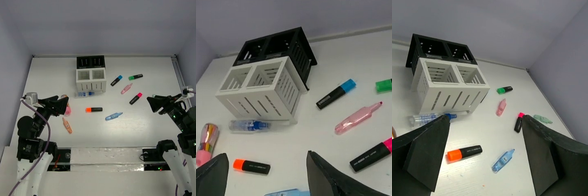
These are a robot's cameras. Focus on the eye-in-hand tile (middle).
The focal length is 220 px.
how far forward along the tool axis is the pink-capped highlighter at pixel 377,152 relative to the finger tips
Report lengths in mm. around 147 mm
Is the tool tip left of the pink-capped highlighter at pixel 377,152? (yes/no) yes
